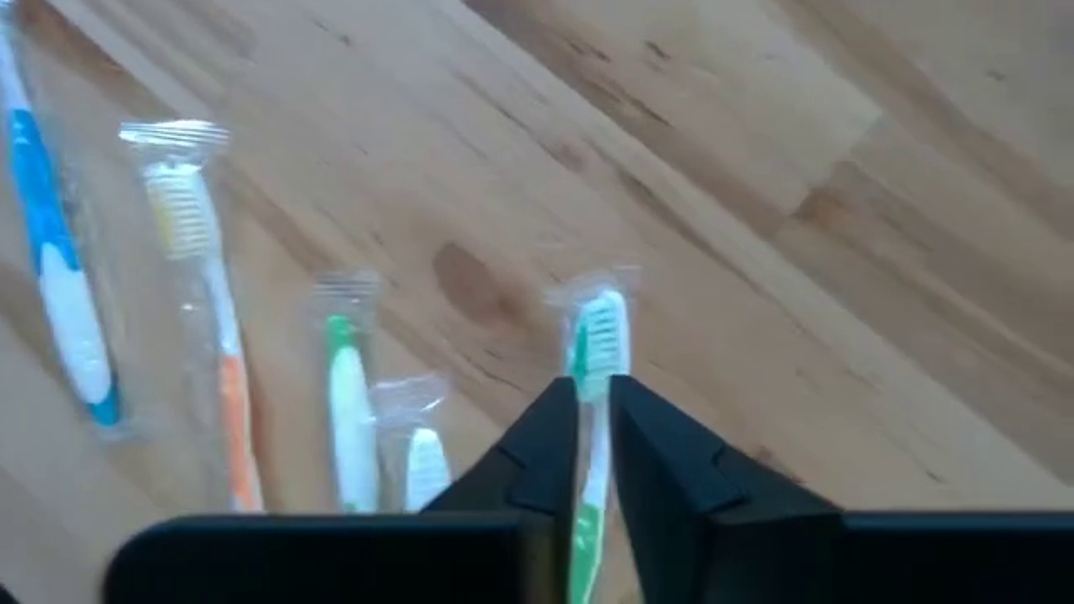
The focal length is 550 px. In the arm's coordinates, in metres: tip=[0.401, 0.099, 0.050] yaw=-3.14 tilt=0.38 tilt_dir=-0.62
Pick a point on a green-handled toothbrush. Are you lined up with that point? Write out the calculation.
Green-handled toothbrush: at (591, 378)
Going straight down, the gripper lands at: (640, 341)
Offset right in the picture ≈ -0.013 m
Offset up in the picture ≈ -0.011 m
Picture right, in the arm's axes = (cos(yaw), sin(yaw)) = (cos(-3.14), sin(-3.14)) = (-1.000, -0.002)
Picture up, in the arm's axes = (-sin(yaw), cos(yaw)) = (0.002, -1.000)
Move = offset right × picture right + offset up × picture up = -0.013 × (-1.000, -0.002) + (-0.011) × (0.002, -1.000) = (0.013, 0.011) m
New position = tip + move = (0.401, 0.099) + (0.013, 0.011) = (0.414, 0.110) m
Length of the move = √(0.013² + 0.011²) = 0.017 m
Lined up (within 0.02 m)? 0.017 < 0.02, so yes
